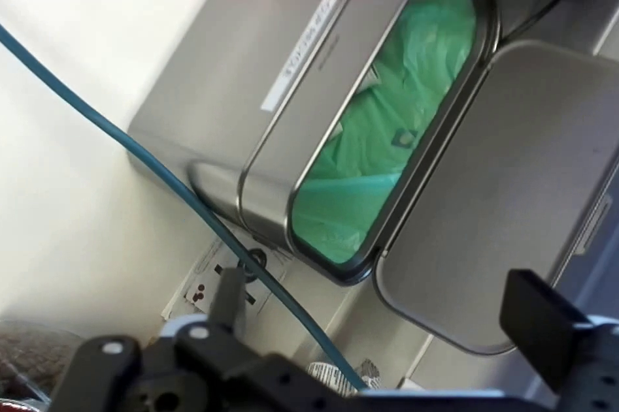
> I'd like the distance from the camera to the lid near (498, 216).
A) 24 centimeters B) 35 centimeters
B)
> In the actual world, the lid near (498, 216) is how far from the green bag near (350, 181)?
A) 11 centimeters B) 19 centimeters
A)
> Okay, and how long is the lid near (498, 216)?
A) 23 centimeters B) 45 centimeters
A)
